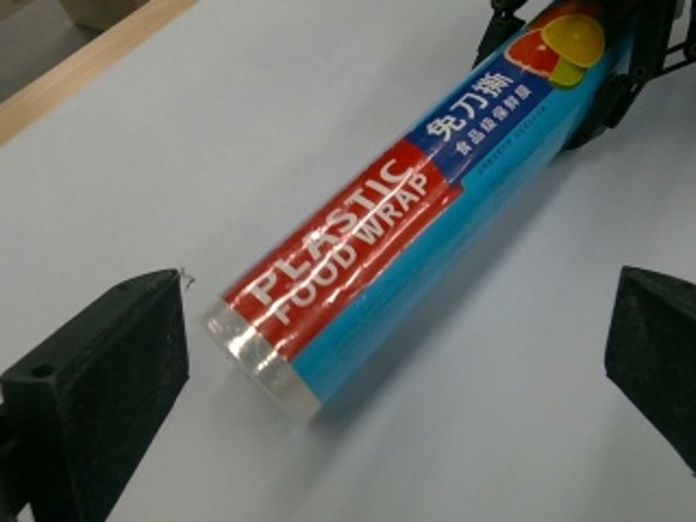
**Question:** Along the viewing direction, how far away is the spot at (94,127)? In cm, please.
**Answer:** 33.2 centimeters

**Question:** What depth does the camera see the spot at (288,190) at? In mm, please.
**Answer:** 271 millimeters

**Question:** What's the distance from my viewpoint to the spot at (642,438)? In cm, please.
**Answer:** 17.5 centimeters

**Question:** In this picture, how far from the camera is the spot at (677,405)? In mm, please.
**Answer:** 80 millimeters

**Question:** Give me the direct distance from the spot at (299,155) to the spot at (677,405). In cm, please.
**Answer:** 24.2 centimeters

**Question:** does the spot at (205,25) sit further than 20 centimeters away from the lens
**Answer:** Yes

